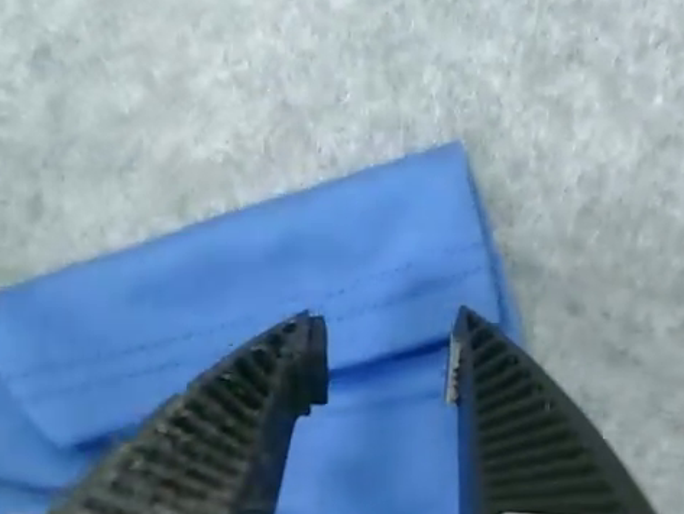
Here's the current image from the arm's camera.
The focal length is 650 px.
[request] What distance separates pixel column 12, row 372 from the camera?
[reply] 6 inches
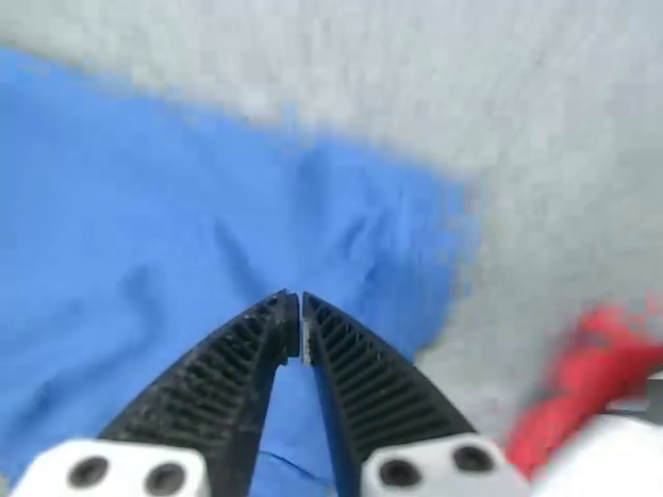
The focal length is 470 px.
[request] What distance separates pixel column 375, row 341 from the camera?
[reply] 4 inches
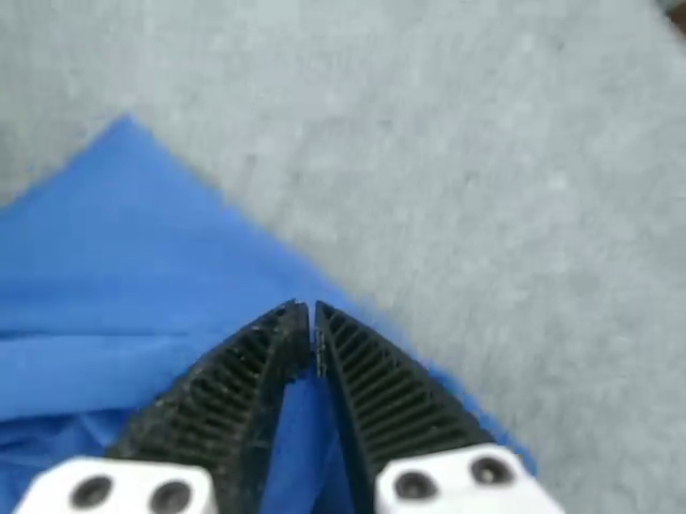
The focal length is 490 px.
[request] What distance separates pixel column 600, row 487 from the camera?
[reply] 7 inches
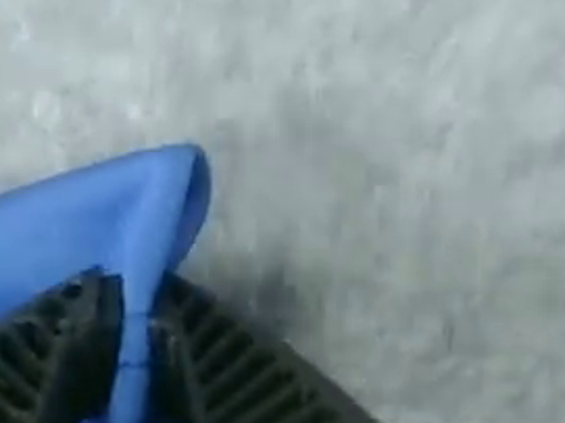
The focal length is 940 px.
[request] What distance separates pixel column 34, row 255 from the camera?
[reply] 5 inches
